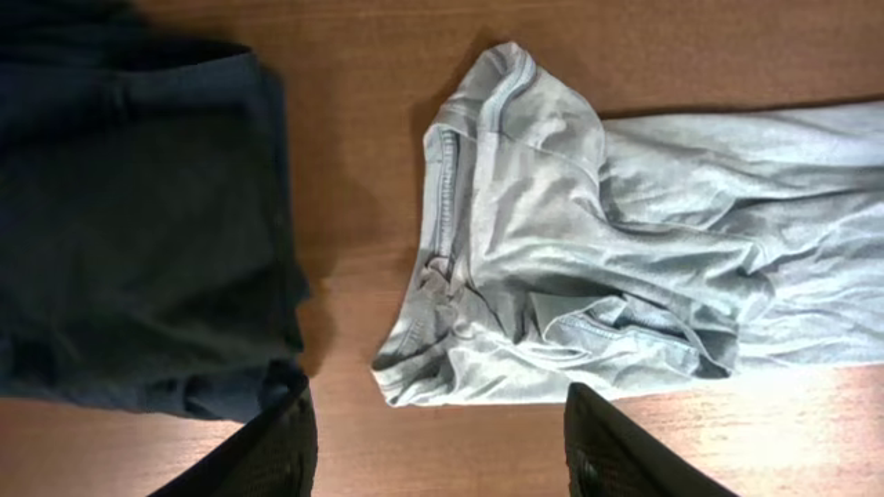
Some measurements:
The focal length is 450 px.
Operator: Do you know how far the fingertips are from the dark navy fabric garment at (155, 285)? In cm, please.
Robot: 21.6 centimetres
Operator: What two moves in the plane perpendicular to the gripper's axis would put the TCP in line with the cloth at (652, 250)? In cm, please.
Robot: right by 13.9 centimetres and down by 6.0 centimetres
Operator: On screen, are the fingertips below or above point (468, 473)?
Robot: above
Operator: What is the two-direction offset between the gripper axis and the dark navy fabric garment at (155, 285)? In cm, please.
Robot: left by 15.7 centimetres and down by 5.3 centimetres
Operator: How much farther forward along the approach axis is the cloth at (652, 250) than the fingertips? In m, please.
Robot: 0.196 metres
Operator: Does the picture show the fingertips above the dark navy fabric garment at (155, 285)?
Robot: no
